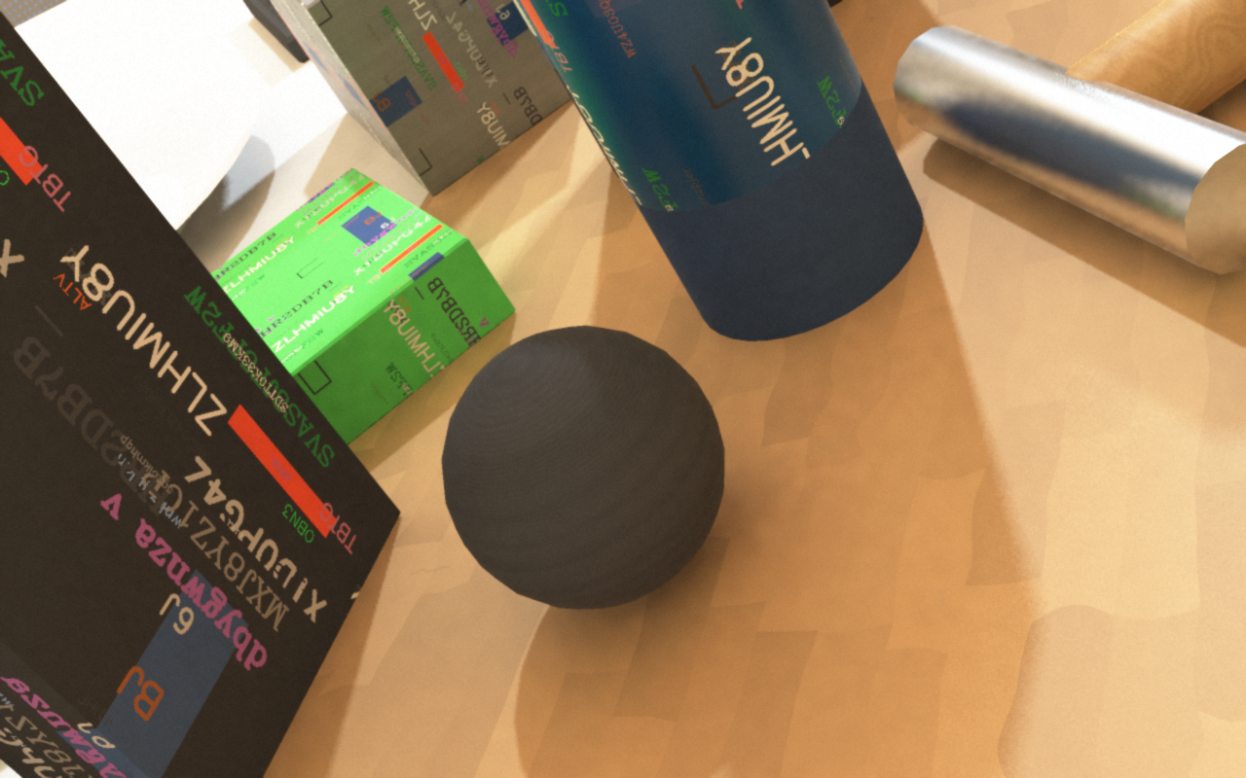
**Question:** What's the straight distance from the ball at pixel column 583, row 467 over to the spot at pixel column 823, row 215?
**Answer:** about 96 mm

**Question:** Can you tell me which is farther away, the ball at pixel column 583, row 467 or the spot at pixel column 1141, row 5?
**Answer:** the spot at pixel column 1141, row 5

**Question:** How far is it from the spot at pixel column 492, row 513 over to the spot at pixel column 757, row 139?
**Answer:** about 102 mm

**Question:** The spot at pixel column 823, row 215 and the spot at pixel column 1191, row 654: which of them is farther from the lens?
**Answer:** the spot at pixel column 823, row 215

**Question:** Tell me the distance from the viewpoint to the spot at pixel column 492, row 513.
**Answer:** about 285 mm

